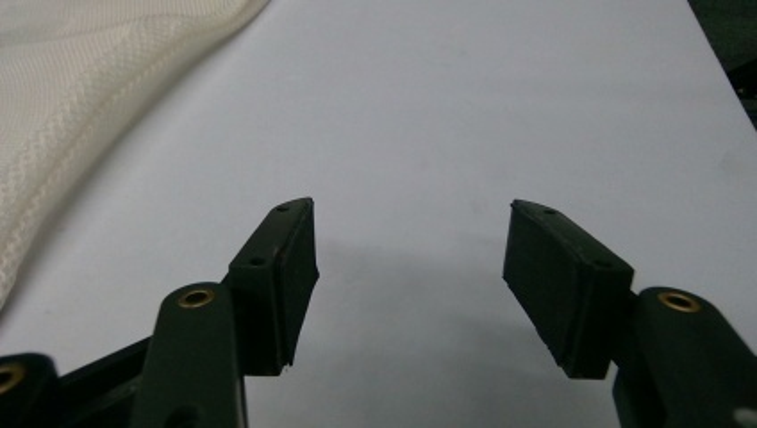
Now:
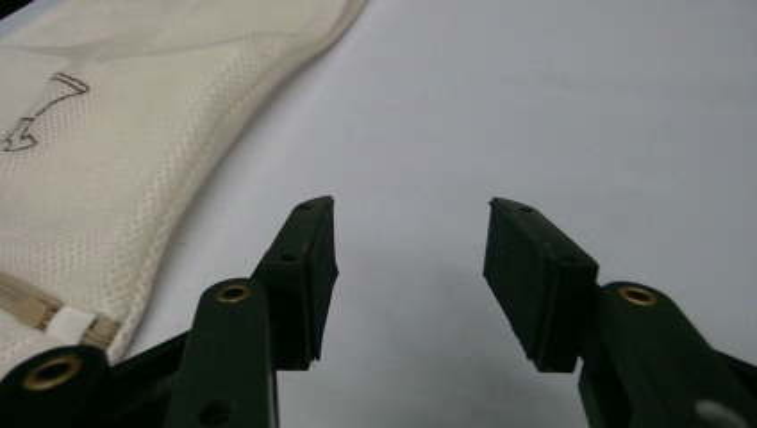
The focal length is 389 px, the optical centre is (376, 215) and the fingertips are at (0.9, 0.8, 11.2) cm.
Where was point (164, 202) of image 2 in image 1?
[33, 182]
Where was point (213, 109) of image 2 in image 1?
[97, 87]
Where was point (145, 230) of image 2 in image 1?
[6, 212]
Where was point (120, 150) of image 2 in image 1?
out of view
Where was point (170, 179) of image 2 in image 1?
[40, 157]
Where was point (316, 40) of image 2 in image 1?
[221, 22]
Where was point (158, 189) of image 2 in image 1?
[24, 169]
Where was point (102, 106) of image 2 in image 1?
out of view
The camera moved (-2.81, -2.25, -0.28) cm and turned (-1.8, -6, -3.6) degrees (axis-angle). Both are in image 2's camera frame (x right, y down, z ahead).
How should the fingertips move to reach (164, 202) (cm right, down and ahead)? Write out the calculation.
Same point in image 1: (33, 182)
Lens distortion: small
Without the rotation = (33, 182) rotated by (1.8, 6, 3.6) degrees = (101, 154)
Disparity in x = 101 - 164 = -63 px
Pixels from centre = 101 - 376 = -275 px
Depth = (focal length · move right - pixels from centre · move ahead) / disparity = (389 · (-2.81) - (-275) · (-0.28)) / (-63) = (-1093.09 - 77) / (-63) = -1170.09 / (-63) = 18.6 cm
Right of the camera = (x - centre x) · depth / focal length = (164 - 376) · 18.6 / 389 = -10.1 cm
Down from the camera = (y - centre y) · depth / focal length = (202 - 215) · 18.6 / 389 = -0.6 cm
Offset = (right, down, depth) - fingertips = (-10.1, -0.6, 18.6) - (0.9, 0.8, 11.2) = (-11.0, -1.4, 7.4) cm
Would closing now pinch that exact spot? no
